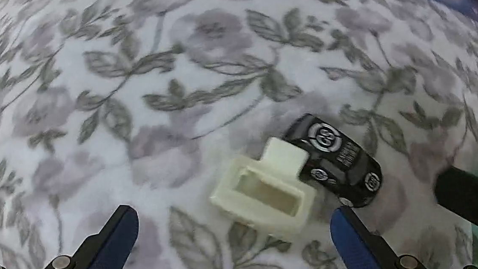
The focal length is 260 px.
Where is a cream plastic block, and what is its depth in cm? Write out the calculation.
Position in the image: (263, 193)
Endpoints: (229, 164), (312, 206)
Size in pixels = sqrt((312 - 229)^2 + (206 - 164)^2) = 93 px
Real size: about 5.1 cm
Depth = focal length * real size / size in pixels = 260 * 5.1 / 93 = 14.3 cm
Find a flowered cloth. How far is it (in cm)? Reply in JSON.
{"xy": [107, 81], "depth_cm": 19.7}
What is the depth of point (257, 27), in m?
0.220
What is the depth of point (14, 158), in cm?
16.6
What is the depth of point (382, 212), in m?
0.154
